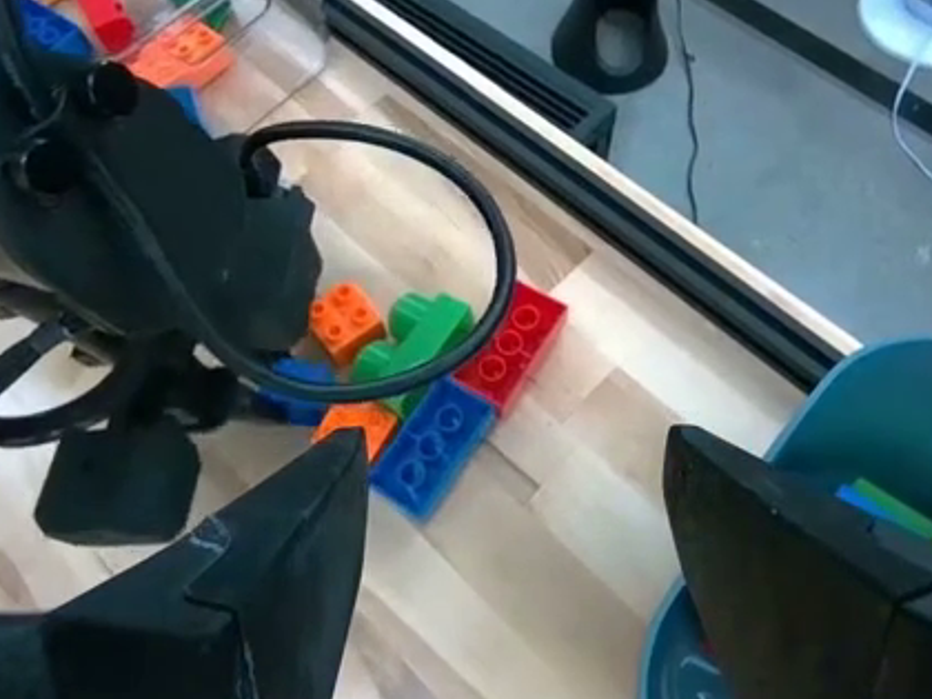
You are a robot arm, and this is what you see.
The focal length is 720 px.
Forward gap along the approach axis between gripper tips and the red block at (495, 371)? Estimated 0.233 meters.
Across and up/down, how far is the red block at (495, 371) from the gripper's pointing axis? You'd move 0.004 meters to the right and 0.084 meters down.
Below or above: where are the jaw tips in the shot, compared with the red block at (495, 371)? The jaw tips appear below the red block at (495, 371) in the shot.
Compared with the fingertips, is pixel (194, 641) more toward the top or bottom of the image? Pixel (194, 641) is closer to the bottom edge than the fingertips.
